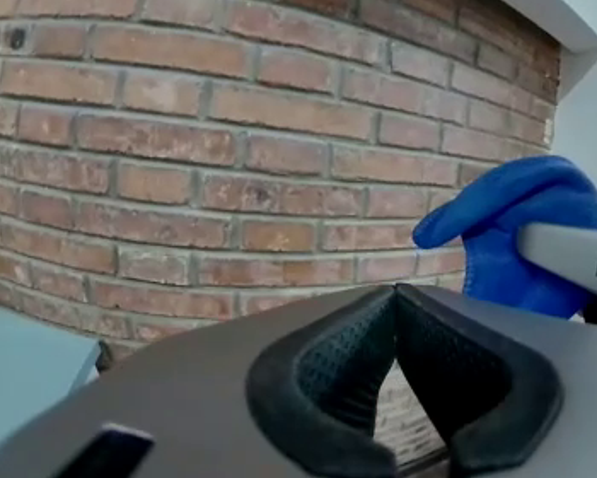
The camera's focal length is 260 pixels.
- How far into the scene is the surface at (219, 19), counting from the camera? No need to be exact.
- Around 28 cm.
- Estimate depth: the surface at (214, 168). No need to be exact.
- Around 37 cm.
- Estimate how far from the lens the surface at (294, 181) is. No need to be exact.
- Around 38 cm.
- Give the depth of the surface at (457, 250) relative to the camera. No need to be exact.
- Around 47 cm.
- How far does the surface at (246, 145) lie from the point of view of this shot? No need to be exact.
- Around 36 cm.
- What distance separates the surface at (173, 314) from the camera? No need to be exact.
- Around 45 cm.
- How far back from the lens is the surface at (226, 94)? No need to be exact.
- Around 33 cm.
